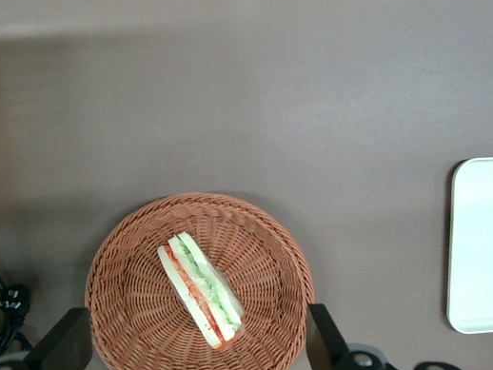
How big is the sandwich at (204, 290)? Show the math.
Real span ~ 14.8 cm
Edge pixels: (172, 238), (234, 339)
Span in the image = sqrt((234 - 172)**2 + (339 - 238)**2) = 119 px
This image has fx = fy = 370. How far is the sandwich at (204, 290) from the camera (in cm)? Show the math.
Depth = focal length * real span / span in the image = 370 * 14.8 / 119 = 46.0 cm
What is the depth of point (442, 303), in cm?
55.6
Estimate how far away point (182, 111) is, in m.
0.492
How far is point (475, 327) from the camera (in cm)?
56.2
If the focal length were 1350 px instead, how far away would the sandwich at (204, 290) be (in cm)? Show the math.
Depth = focal length * real span / span in the image = 1350 * 14.8 / 119 = 167.9 cm
